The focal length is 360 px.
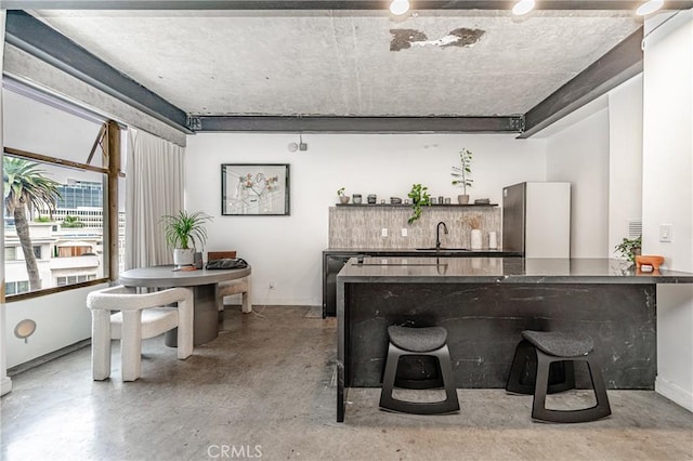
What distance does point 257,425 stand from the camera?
6.97 feet

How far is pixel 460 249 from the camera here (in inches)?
200

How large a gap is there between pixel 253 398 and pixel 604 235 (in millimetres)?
3891

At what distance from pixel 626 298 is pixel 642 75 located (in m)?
1.84

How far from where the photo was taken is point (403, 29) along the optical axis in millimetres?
2742

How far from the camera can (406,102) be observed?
4.33 meters

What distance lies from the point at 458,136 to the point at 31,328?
5300 mm

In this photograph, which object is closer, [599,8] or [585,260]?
[599,8]

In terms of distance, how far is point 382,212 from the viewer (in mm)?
5230

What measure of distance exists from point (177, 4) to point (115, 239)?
274 centimetres

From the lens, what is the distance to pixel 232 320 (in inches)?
175

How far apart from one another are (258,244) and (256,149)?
139cm

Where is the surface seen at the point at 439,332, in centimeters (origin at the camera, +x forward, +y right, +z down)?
(223, 58, 64)

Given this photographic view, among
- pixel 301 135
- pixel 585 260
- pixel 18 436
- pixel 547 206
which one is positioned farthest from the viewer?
pixel 301 135

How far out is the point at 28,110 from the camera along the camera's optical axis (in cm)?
304

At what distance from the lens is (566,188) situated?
4.36 m

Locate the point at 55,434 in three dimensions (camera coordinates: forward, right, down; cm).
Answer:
(204, -165, 116)

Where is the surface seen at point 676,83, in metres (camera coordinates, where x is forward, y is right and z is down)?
(2.36, 2.17, -0.97)

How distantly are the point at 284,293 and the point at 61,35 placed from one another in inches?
147

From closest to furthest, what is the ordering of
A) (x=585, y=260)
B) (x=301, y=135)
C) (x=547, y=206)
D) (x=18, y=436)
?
(x=18, y=436) < (x=585, y=260) < (x=547, y=206) < (x=301, y=135)

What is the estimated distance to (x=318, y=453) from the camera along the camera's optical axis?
1.86 metres

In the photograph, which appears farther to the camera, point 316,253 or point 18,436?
point 316,253

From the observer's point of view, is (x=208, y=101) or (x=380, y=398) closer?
(x=380, y=398)
